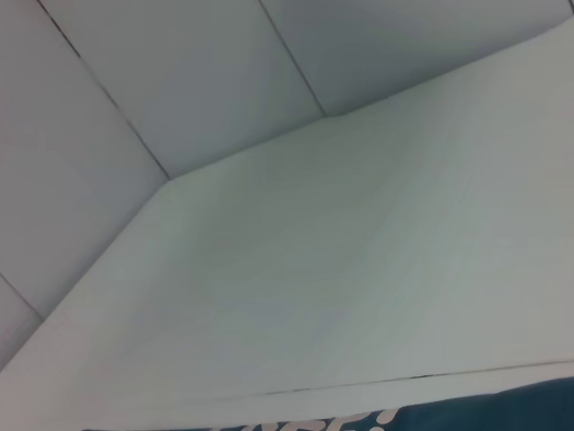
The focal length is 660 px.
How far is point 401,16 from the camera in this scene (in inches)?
36.01

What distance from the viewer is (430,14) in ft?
2.95

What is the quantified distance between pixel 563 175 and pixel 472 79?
1.045 feet

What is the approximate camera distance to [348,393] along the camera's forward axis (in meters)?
0.51

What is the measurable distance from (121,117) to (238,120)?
0.817ft

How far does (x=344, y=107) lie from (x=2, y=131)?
1.795 ft

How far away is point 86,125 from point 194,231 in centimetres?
34.8

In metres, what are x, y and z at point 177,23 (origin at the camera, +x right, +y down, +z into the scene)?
(-0.175, -0.307, 1.069)

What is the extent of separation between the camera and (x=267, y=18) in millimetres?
996

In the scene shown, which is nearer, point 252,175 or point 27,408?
point 27,408

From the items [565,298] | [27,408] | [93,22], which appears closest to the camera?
[565,298]

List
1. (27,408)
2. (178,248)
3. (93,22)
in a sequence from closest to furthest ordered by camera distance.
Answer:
(27,408), (178,248), (93,22)

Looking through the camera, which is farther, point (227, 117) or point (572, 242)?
point (227, 117)

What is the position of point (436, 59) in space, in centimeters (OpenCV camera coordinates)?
(21.0, -21.8, 93.4)

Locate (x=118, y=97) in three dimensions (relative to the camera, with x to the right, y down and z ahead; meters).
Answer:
(-0.309, -0.216, 1.224)

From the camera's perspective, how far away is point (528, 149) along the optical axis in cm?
64.9

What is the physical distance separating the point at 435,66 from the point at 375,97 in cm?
10.6

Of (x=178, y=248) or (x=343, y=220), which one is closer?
(x=343, y=220)

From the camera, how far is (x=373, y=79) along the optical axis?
3.249 ft

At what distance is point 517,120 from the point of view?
2.326 ft

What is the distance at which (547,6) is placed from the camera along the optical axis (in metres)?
0.84

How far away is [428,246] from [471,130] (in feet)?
0.67

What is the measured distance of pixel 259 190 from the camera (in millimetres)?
978
